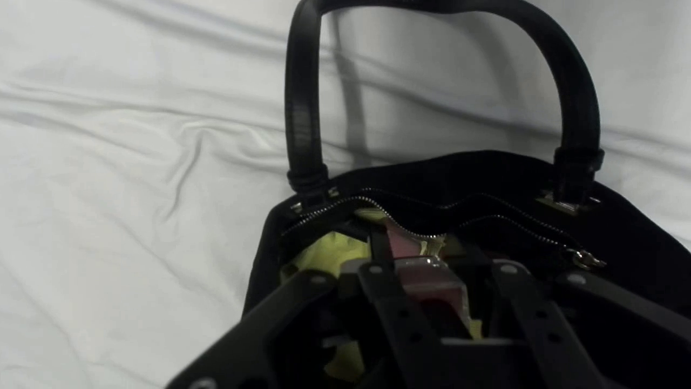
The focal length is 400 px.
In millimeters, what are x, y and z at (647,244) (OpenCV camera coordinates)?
(138, 22, 183)

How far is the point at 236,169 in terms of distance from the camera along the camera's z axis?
0.357 meters

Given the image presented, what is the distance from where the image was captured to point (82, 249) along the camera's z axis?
0.416 metres

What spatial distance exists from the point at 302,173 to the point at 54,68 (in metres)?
0.299

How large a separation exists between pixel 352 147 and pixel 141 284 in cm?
27.5

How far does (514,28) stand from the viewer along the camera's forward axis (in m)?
0.287

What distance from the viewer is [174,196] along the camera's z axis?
373 mm

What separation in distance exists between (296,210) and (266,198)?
0.163 m

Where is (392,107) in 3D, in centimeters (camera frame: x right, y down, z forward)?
(3.6, -7.2, 31.8)

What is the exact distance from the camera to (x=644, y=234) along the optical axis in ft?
0.600

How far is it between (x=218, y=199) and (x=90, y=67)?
0.154 m

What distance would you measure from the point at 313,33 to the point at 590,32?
21.9cm

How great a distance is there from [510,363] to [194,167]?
13.02 inches

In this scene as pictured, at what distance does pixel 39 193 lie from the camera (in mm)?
398

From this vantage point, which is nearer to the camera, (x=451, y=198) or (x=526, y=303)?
(x=526, y=303)

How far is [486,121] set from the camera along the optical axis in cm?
30.9

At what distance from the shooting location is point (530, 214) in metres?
0.225

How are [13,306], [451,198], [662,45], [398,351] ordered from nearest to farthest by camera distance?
[398,351] < [451,198] < [662,45] < [13,306]

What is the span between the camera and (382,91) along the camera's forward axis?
31.3 cm

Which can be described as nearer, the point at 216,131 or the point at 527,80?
the point at 527,80

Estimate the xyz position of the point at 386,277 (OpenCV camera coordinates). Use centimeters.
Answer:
(1.2, 2.5, 12.2)

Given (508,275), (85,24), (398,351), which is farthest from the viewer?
(85,24)

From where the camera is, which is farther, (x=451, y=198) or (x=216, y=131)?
(x=216, y=131)
